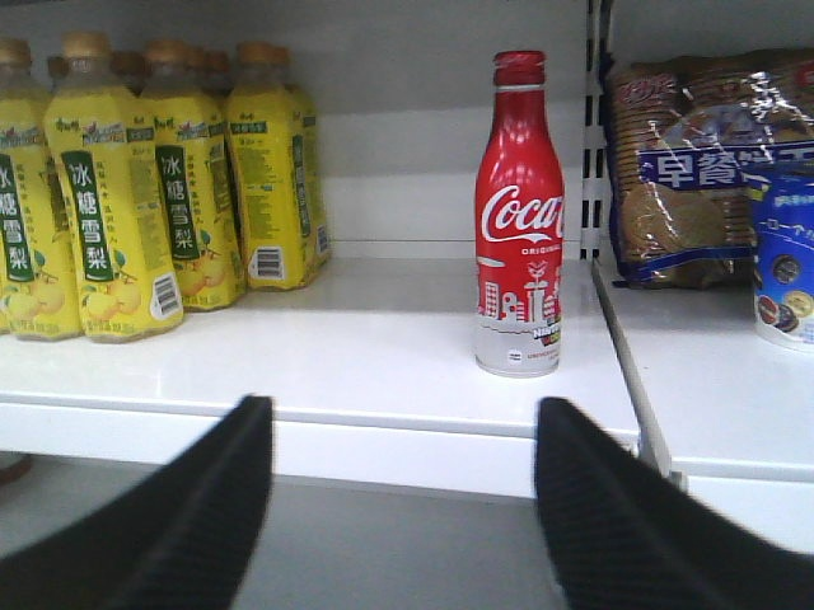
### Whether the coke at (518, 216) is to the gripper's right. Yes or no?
yes

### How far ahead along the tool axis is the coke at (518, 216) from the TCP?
23.9 cm

